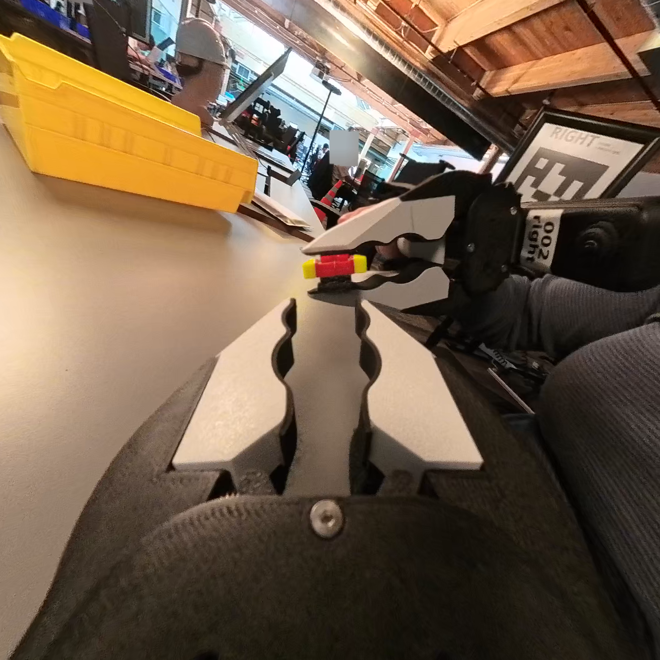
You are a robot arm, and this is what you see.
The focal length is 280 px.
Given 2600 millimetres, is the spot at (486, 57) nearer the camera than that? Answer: no
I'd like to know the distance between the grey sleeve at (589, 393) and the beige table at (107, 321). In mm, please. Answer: 365 millimetres
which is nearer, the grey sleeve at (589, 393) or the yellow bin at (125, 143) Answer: the grey sleeve
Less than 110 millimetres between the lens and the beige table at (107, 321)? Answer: no
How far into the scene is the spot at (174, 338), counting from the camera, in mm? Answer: 212 millimetres
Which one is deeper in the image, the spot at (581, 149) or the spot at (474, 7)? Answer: the spot at (474, 7)
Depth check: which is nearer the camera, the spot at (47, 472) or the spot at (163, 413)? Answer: the spot at (163, 413)
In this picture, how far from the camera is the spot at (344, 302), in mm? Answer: 174 millimetres
